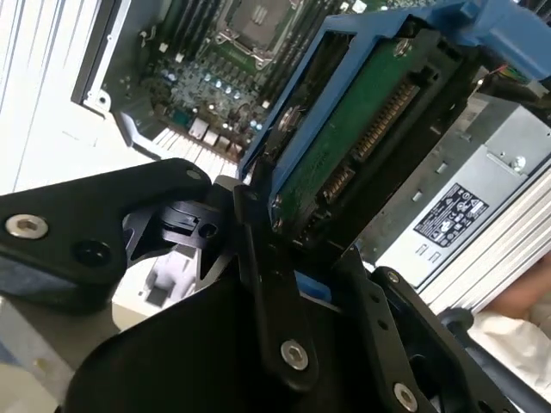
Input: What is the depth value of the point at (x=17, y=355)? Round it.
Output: approximately 0.06 metres
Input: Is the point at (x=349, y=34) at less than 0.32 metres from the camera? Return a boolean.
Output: true
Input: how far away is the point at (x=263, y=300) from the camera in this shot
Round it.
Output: approximately 0.08 metres
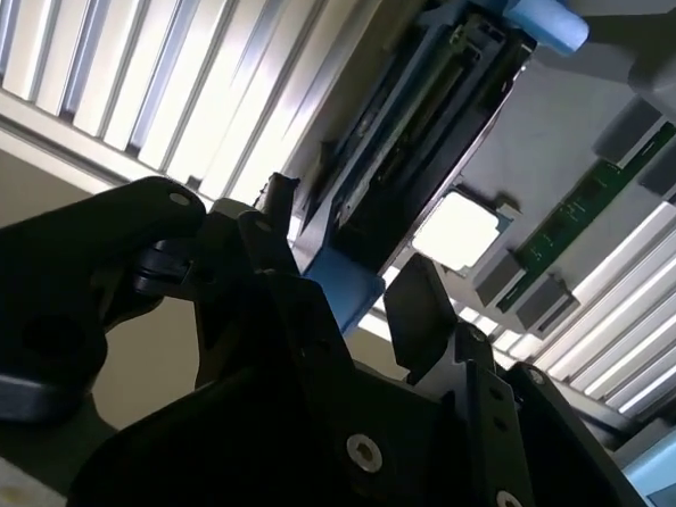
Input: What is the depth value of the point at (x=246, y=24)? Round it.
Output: approximately 0.23 metres
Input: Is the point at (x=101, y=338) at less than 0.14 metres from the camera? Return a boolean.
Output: true
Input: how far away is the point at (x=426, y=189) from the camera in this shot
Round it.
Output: approximately 0.11 metres
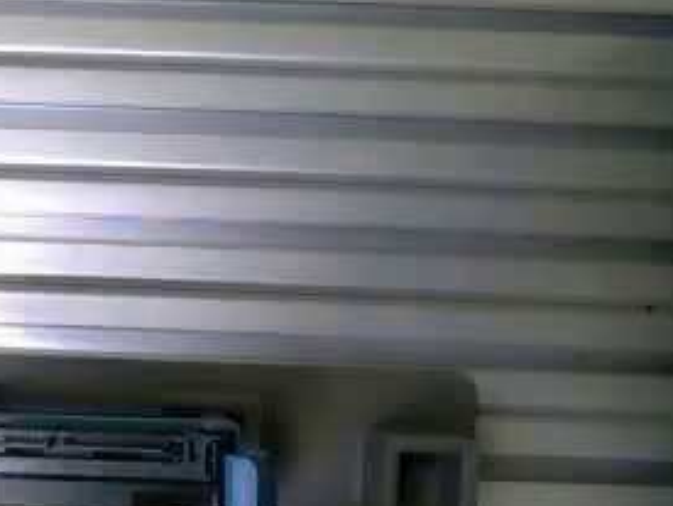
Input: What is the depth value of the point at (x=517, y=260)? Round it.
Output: approximately 0.36 metres
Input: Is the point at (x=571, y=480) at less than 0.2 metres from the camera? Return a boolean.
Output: false
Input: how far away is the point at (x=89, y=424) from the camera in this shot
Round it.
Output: approximately 0.19 metres
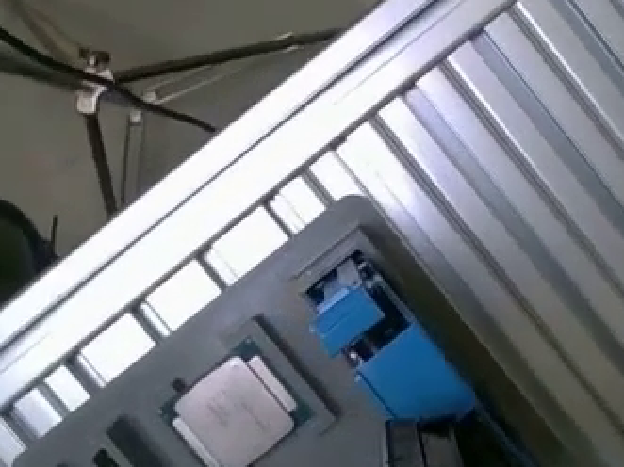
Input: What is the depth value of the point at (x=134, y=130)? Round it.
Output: approximately 1.14 metres
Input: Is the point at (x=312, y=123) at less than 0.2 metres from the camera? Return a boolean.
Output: false
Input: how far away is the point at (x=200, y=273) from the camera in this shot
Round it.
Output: approximately 0.35 metres
